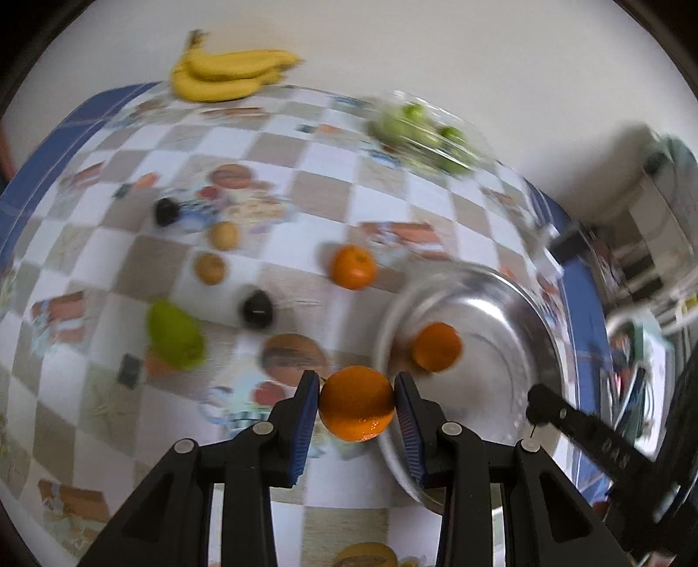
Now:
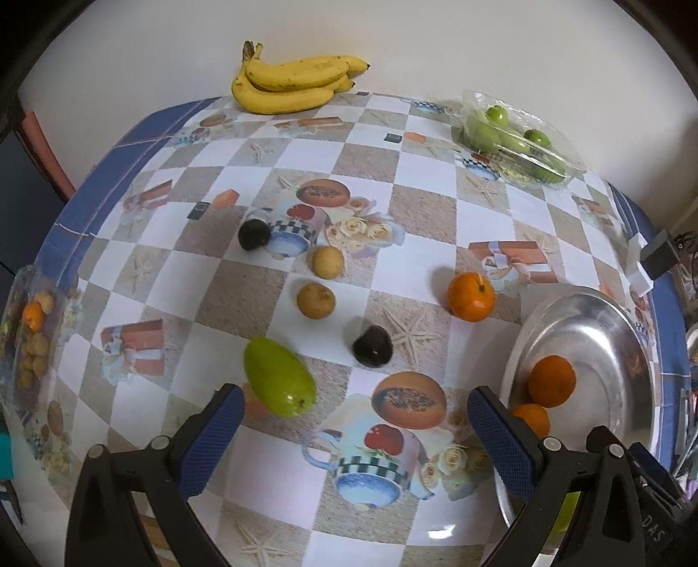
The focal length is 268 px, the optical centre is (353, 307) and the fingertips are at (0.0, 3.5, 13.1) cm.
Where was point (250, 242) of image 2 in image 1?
[162, 219]
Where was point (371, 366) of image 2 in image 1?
[257, 328]
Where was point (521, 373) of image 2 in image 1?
[402, 339]
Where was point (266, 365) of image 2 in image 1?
[164, 327]
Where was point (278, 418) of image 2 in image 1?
[177, 376]
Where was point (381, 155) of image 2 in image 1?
[291, 143]
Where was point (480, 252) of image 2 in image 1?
[369, 230]
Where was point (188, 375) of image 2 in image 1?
[103, 341]
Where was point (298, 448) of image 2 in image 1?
[194, 404]
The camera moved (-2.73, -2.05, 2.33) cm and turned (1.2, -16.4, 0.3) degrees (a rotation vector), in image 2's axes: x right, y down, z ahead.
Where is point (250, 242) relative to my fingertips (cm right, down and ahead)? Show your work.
In image 1: (162, 219)
Lens distortion: too large to triangulate
Depth by eye ≈ 20.3 cm
Right of the camera ≈ -8.4 cm
Down from the camera ≈ -5.3 cm
From the fingertips = (right, down, depth) - fingertips = (-8.4, -5.3, 20.3) - (0.0, 3.5, 13.1) = (-8.4, -8.8, 7.2) cm
Between the fingers? no
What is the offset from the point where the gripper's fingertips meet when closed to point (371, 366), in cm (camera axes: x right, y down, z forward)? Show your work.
In image 1: (257, 328)
Lens distortion: too large to triangulate
Depth by eye ≈ 17.5 cm
Right of the camera = (x - centre x) × depth / focal length = (371 - 353) × 17.5 / 268 = 1.2 cm
Down from the camera = (y - centre y) × depth / focal length = (366 - 307) × 17.5 / 268 = 3.9 cm
From the fingertips = (right, down, depth) - fingertips = (1.2, 3.9, 17.5) - (0.0, 3.5, 13.1) = (1.2, 0.4, 4.4) cm
Between the fingers? no
